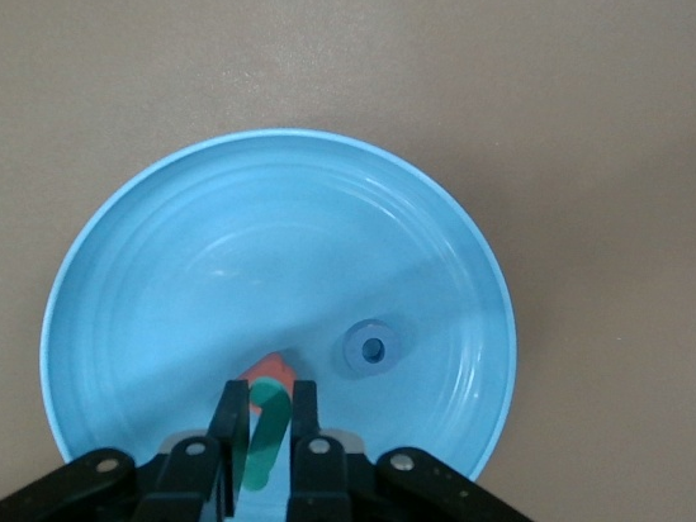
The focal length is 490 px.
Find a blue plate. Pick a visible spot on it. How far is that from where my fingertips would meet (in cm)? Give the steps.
Where the fingertips would meet: at (269, 409), depth ≈ 16.4 cm
Blue plate: at (264, 242), depth ≈ 21.6 cm
Forward = object depth − fingertip depth = 21.6 − 16.4 = 5.2 cm
Right of the fingertips ≈ -0.6 cm
Down from the fingertips ≈ -5.4 cm
Distance = √(forward² + right² + down²) = √(5.2² + (-0.6)² + (-5.4)²) = 7.5 cm
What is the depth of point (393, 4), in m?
0.213
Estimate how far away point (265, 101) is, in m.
0.215
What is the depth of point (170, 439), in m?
0.211
